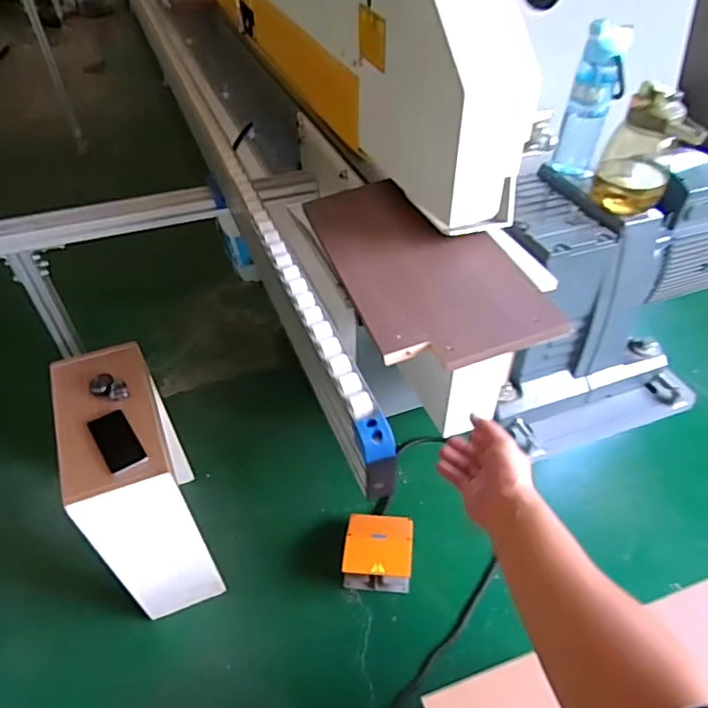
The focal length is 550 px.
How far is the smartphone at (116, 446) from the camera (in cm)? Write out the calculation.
Edge pixels: (104, 415), (130, 467)
Physical size across the line of sight ~ 12.0 cm
Size in pixels = sqrt((130 - 104)**2 + (467 - 415)**2) = 58 px
Depth = focal length * physical size / size in pixels = 550 * 12.0 / 58 = 113.8 cm
